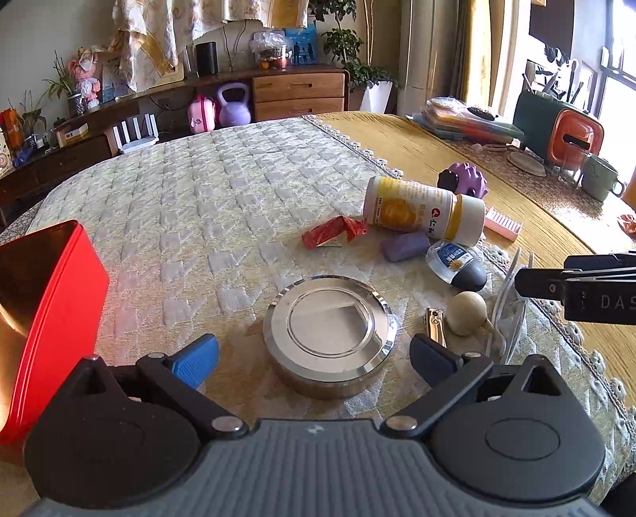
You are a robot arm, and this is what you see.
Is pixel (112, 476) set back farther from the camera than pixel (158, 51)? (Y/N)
N
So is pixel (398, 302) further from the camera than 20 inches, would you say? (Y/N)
N
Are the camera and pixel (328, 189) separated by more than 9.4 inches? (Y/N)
Y
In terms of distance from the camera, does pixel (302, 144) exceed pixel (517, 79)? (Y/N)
N
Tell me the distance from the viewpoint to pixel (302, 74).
52.9 inches
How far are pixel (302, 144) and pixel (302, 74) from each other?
48.5 inches
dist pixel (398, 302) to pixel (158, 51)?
71.3 inches
